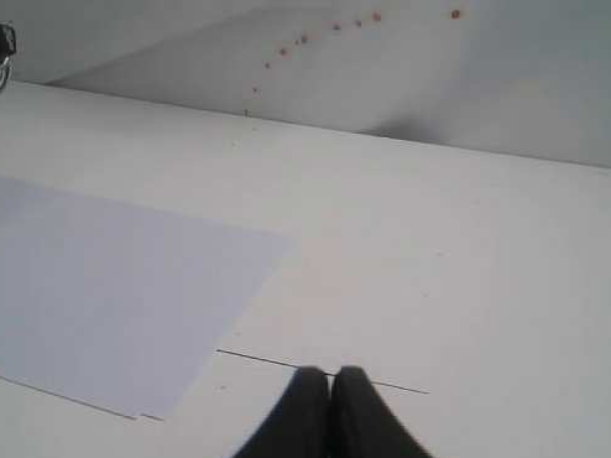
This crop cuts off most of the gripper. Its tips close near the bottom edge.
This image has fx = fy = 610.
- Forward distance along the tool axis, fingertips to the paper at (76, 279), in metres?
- 0.32 m more.
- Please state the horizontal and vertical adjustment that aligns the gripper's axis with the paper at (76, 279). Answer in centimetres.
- The gripper should go 18 cm left and 9 cm down.
